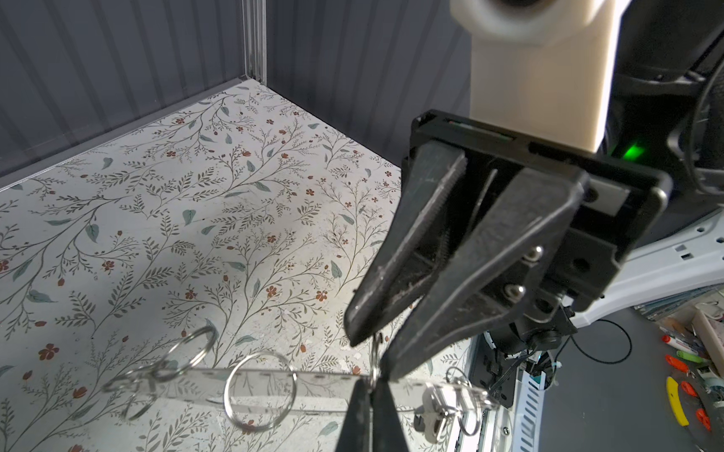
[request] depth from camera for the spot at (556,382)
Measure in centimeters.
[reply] 45.9 centimeters
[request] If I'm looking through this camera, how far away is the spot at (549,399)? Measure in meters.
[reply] 0.438 meters
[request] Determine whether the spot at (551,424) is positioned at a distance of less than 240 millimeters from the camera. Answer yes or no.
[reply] No
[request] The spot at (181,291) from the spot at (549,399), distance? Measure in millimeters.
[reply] 583 millimeters
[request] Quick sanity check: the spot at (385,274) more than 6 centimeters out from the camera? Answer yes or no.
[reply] Yes
